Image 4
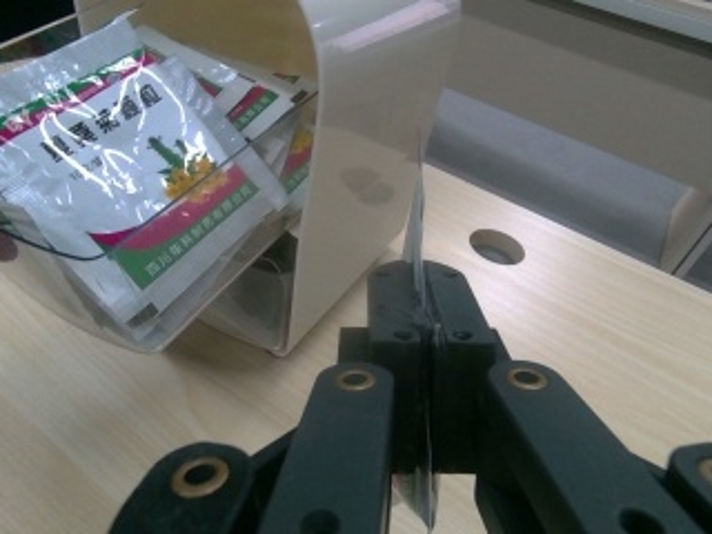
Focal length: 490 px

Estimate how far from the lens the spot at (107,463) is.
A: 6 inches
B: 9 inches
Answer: B
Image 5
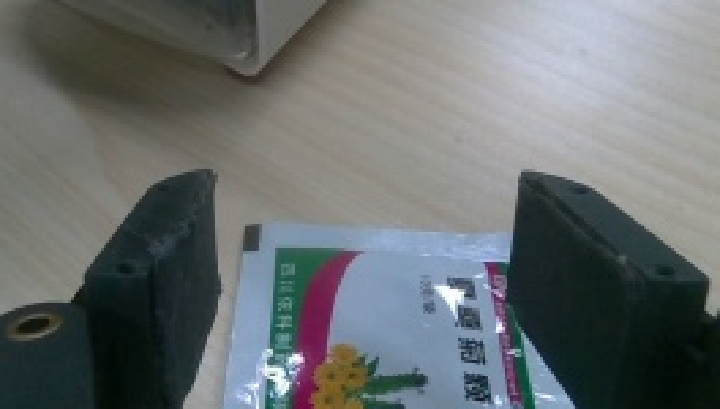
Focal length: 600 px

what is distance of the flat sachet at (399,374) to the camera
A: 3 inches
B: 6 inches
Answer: B
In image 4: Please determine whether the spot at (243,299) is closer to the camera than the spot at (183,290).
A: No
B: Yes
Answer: A
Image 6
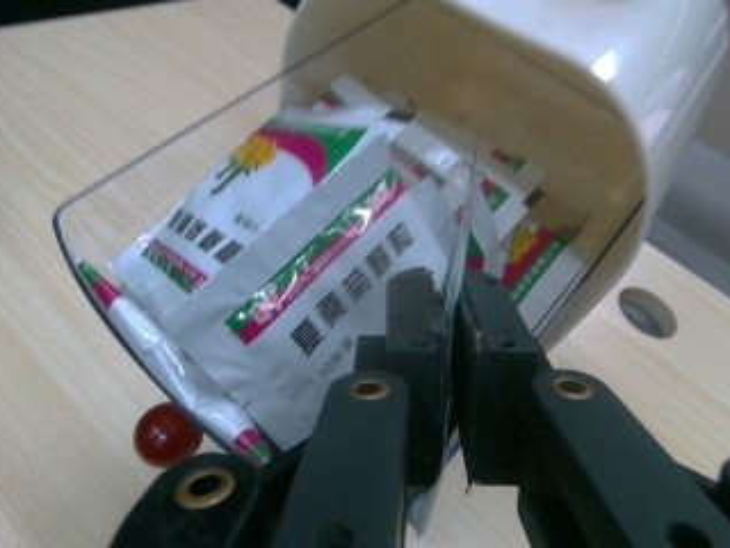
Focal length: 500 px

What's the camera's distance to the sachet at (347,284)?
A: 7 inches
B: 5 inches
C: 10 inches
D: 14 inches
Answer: B
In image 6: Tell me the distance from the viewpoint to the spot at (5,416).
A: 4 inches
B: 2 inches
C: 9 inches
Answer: C
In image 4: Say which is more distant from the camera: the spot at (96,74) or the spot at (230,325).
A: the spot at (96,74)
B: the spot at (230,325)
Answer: B
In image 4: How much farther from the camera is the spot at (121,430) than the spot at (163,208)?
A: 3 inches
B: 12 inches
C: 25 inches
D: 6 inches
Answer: A
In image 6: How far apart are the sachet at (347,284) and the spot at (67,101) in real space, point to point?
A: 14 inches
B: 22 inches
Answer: A
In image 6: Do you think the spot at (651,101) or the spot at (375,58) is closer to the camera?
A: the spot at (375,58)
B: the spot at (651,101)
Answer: B
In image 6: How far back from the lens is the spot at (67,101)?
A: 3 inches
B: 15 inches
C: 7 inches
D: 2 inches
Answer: B
